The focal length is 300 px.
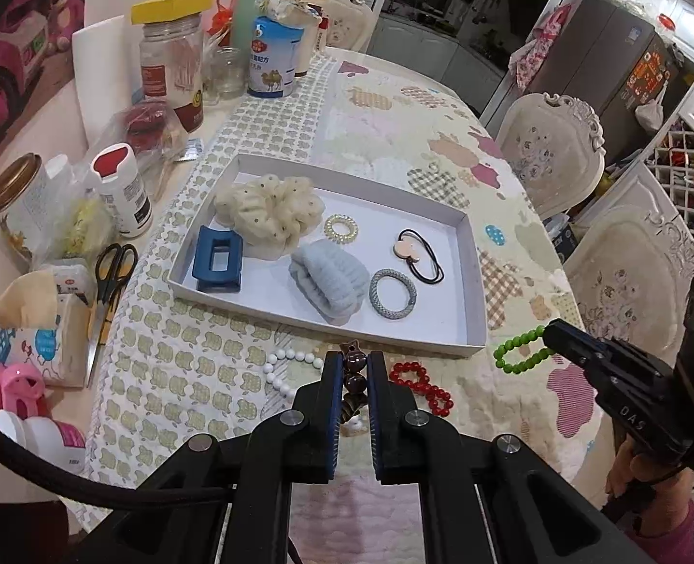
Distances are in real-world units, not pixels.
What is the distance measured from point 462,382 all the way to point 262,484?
297mm

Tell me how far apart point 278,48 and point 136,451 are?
2.079 ft

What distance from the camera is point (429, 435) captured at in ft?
0.222

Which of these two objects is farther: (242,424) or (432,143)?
(432,143)

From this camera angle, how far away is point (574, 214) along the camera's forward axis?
4.640 ft

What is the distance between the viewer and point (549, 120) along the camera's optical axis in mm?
737

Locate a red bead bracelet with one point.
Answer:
(421, 384)

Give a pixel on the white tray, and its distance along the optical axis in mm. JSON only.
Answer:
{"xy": [472, 269], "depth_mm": 362}

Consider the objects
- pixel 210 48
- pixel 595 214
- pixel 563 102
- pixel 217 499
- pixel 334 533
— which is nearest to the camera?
pixel 217 499

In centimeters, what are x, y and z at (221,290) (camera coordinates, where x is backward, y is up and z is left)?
(-28.8, -0.9, 12.9)

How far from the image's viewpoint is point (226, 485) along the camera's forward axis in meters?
0.061

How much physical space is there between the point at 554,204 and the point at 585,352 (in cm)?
83.8

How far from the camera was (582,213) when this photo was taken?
1.370 meters

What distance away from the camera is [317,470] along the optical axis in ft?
0.211

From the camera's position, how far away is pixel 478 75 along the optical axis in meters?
2.089

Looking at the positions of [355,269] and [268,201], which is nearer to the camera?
[355,269]

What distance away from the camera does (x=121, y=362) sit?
8.75 inches

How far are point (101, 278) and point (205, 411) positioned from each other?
7.78 inches

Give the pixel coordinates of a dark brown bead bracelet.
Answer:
[354,375]

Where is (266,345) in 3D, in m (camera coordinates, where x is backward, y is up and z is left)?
(-0.275, -0.061, 0.077)

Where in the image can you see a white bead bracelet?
(289,370)
